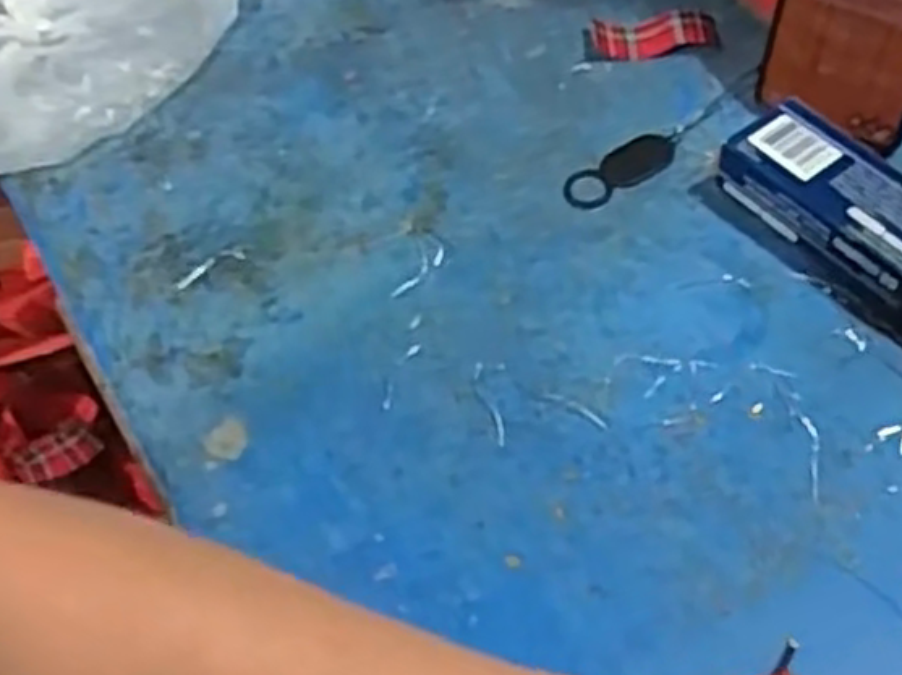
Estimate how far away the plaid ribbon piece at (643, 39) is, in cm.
60.1
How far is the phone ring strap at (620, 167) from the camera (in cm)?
56.2
